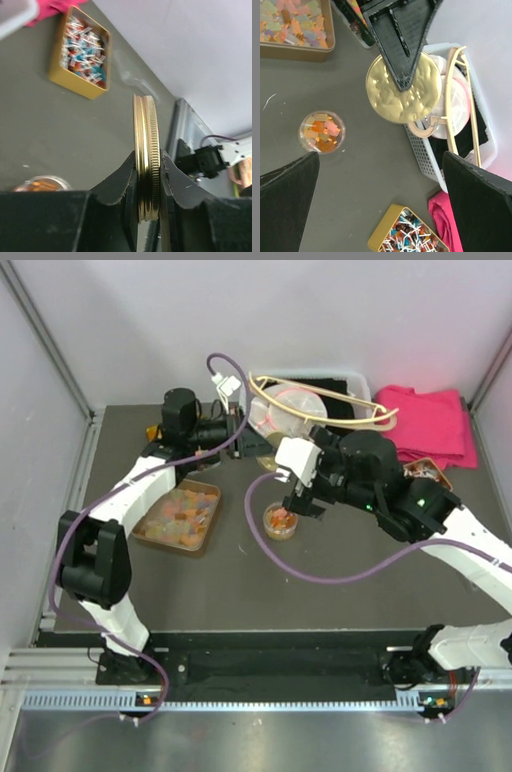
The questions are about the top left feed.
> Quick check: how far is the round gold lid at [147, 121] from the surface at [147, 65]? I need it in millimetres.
697
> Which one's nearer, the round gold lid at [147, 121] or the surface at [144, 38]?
round gold lid at [147, 121]
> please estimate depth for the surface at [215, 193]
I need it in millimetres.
756
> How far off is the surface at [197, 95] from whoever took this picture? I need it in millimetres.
814
